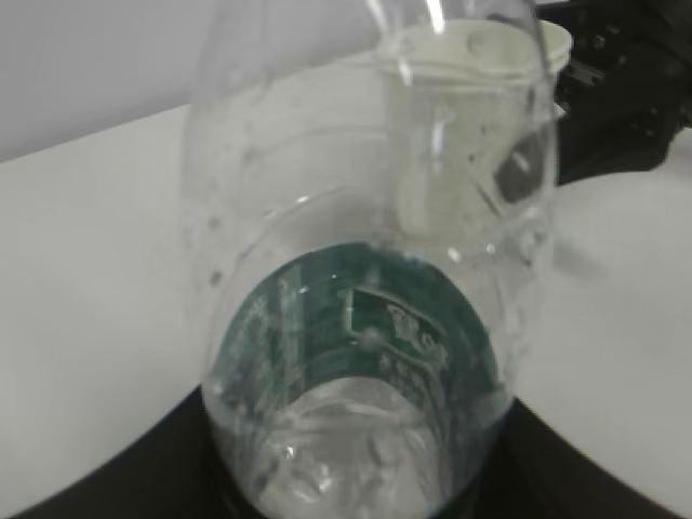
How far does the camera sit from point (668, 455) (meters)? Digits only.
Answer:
0.197
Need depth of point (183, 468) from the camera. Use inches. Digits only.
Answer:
3.0
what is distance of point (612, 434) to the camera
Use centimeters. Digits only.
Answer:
20.4
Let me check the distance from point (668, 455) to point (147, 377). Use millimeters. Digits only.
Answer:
202
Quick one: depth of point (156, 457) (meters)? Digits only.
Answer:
0.078
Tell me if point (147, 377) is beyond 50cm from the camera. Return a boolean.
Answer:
false
